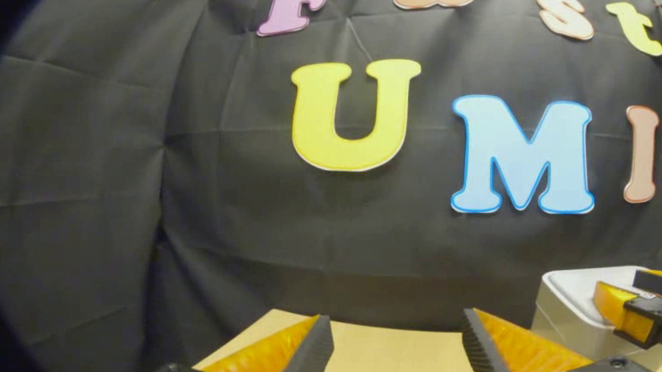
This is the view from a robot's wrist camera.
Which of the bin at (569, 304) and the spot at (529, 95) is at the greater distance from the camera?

That's the spot at (529, 95).

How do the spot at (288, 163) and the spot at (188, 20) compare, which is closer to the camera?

That's the spot at (288, 163).

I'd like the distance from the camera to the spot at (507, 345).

I'd say 89 millimeters.

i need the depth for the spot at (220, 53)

About 917 millimeters.

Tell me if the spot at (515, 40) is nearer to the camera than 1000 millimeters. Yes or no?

Yes

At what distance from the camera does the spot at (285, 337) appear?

About 124 millimeters from the camera.

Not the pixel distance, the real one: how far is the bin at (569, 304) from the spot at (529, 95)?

About 653 millimeters.

